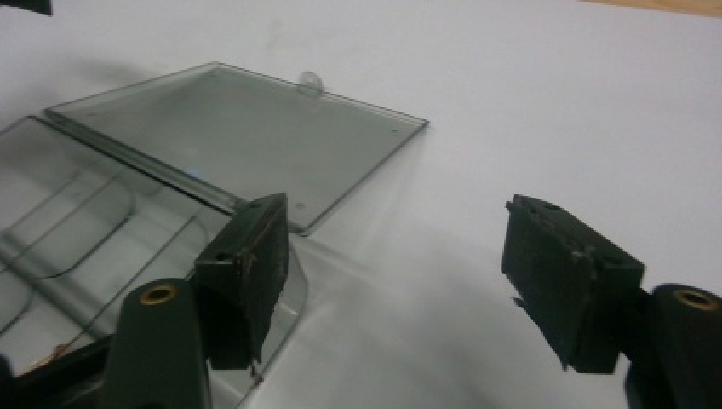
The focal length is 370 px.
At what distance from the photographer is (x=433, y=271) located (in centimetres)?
17.0

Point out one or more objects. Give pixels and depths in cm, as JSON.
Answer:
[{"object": "lid", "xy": [247, 140], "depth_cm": 23.8}]

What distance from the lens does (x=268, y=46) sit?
308mm

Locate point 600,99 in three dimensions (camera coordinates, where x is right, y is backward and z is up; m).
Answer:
(0.150, -0.230, 0.065)

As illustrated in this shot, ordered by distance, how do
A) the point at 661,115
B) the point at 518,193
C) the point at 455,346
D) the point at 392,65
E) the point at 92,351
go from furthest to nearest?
1. the point at 392,65
2. the point at 661,115
3. the point at 518,193
4. the point at 455,346
5. the point at 92,351

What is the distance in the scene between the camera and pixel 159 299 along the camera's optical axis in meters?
0.068

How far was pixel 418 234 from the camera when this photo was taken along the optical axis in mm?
183

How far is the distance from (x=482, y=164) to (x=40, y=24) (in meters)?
0.466

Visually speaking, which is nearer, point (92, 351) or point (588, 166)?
point (92, 351)

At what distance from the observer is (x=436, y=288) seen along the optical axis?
16.5 centimetres

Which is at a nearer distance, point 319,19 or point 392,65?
point 392,65

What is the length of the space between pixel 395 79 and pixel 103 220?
204 millimetres

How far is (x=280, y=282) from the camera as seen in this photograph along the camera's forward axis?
9.6 centimetres

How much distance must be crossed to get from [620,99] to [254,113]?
0.776ft

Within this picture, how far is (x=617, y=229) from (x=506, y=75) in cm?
13.0

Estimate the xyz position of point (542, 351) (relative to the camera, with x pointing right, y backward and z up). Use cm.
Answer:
(7.2, -14.5, -5.8)

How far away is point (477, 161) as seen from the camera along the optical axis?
20.9cm

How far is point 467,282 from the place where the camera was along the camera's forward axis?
0.165 meters
